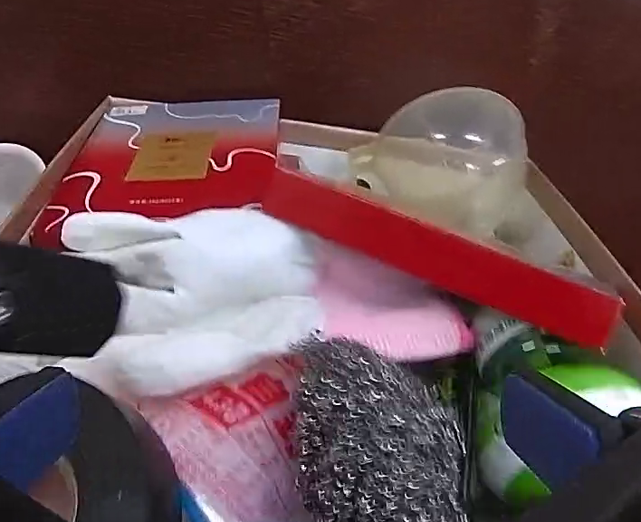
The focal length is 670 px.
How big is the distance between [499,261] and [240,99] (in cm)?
22.2

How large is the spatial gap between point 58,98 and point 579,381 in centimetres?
33.3

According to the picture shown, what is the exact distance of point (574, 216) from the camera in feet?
1.118

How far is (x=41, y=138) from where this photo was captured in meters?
0.393

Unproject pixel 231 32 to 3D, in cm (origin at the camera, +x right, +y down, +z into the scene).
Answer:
(-5.1, -13.1, 37.1)

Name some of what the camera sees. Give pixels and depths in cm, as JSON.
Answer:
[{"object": "steel scourer", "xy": [375, 440], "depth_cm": 17.9}, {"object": "brown headboard", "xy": [366, 33], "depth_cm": 37.5}]

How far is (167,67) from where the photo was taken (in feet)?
1.240

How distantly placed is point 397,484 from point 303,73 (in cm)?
27.4

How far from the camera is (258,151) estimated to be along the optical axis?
31.3 cm

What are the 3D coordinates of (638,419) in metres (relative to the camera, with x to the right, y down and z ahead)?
(0.049, 0.025, 0.094)

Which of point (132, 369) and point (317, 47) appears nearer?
point (132, 369)

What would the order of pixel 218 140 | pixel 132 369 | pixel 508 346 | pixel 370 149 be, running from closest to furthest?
1. pixel 132 369
2. pixel 508 346
3. pixel 218 140
4. pixel 370 149

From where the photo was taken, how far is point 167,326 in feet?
0.731

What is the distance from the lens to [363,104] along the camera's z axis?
39.4 cm

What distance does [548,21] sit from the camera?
37.3cm

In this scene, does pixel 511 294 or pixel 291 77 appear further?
pixel 291 77

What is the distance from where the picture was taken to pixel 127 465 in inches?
6.43

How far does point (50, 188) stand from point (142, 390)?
0.123m
